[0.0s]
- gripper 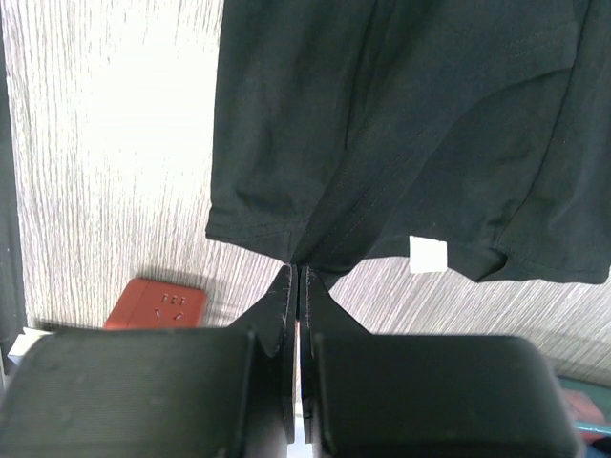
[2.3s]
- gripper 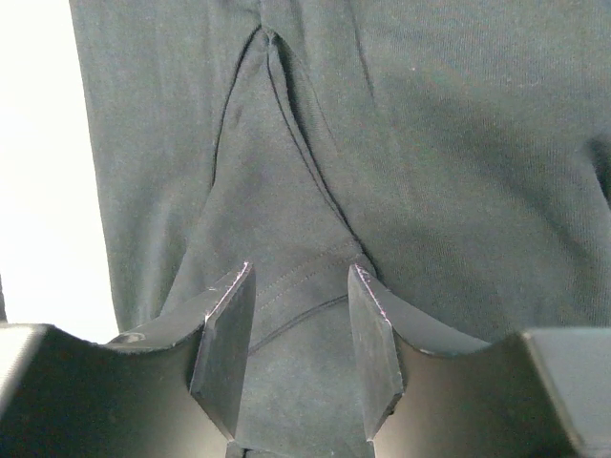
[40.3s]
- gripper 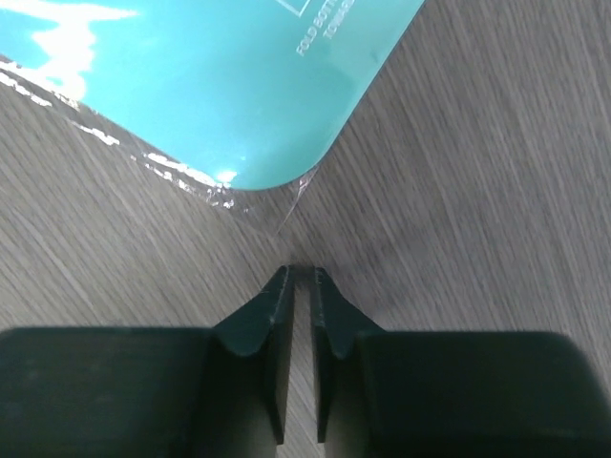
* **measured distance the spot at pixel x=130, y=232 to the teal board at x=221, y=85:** 0.06 m
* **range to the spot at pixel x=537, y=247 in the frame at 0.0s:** 0.26 m
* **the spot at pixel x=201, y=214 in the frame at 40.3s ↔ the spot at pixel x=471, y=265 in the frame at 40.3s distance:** 0.11 m
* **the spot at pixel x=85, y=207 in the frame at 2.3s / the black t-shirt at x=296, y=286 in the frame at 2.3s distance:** 0.14 m
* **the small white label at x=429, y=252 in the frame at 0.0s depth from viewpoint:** 0.26 m
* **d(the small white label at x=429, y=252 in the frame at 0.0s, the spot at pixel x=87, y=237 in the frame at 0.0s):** 0.24 m
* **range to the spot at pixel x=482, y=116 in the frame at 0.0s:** 0.23 m
